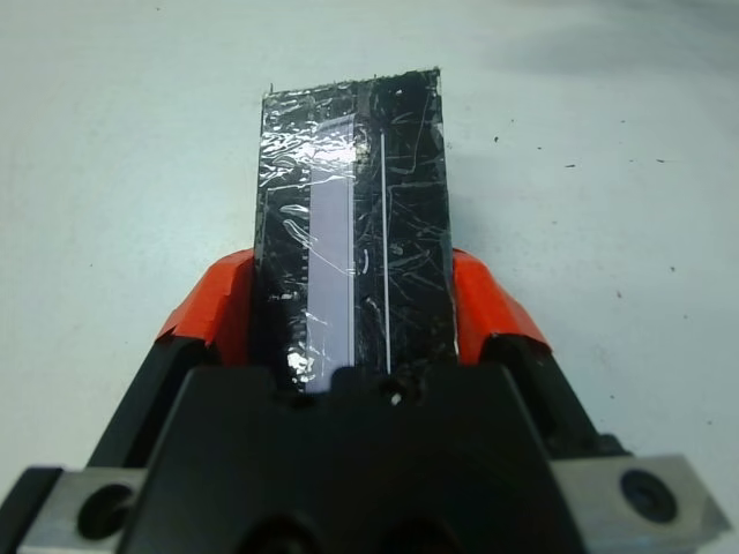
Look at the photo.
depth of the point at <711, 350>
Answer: Looks like 4.9 inches.
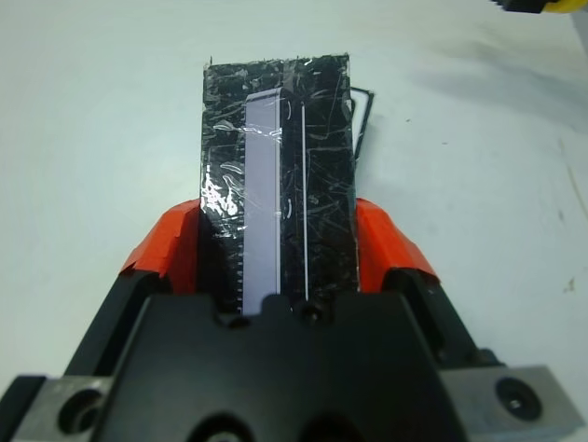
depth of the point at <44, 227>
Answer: Looks like 6.9 inches.
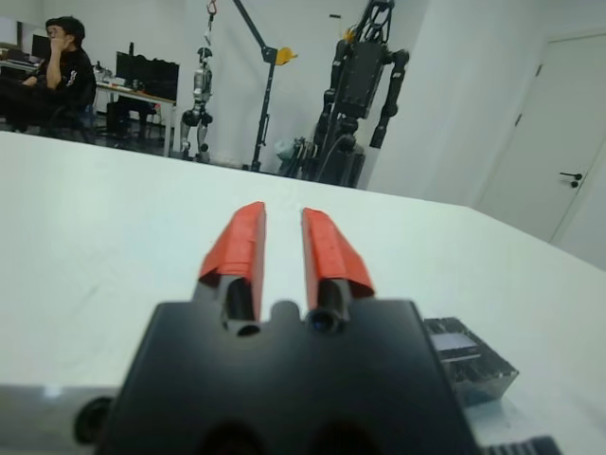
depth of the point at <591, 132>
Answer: Looks like 79.5 inches.
